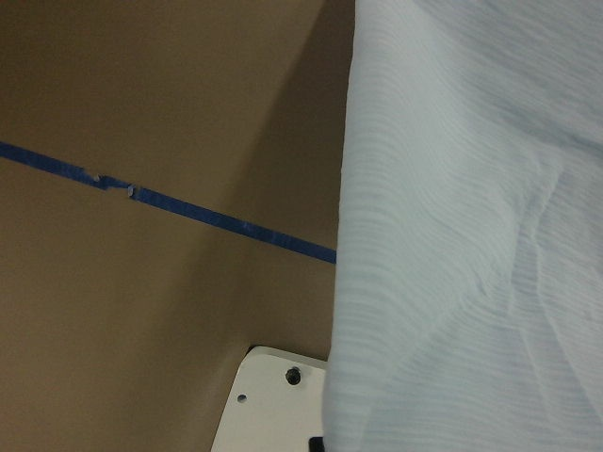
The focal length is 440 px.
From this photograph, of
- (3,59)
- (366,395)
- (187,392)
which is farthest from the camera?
(187,392)

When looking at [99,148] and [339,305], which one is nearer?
[339,305]

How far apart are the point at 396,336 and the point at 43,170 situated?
247mm

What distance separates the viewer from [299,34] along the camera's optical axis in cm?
28.6

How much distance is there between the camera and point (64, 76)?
28.2 centimetres

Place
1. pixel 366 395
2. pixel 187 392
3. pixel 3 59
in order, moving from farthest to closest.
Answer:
1. pixel 187 392
2. pixel 3 59
3. pixel 366 395

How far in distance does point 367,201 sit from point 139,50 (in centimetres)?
18.2

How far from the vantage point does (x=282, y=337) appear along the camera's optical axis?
1.071 ft

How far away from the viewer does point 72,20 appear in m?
0.275

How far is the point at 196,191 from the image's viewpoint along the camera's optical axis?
0.996 ft

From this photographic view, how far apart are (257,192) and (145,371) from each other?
0.512 feet

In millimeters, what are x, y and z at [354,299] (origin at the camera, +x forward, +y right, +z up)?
(196, 24, -32)

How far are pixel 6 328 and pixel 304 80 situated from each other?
271mm

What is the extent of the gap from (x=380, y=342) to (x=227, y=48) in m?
0.209

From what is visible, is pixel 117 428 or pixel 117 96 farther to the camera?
pixel 117 428

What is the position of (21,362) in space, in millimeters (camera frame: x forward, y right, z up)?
(314, -202, -96)

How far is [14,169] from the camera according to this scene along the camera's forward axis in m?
0.287

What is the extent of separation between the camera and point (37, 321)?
30.9cm

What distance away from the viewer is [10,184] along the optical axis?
0.289m

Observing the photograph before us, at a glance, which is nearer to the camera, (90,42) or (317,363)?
(90,42)

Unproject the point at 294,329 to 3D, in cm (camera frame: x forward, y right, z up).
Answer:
(32.6, -0.6, -7.5)

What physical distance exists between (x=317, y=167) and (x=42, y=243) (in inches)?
7.69

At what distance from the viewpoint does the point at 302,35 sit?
0.940ft
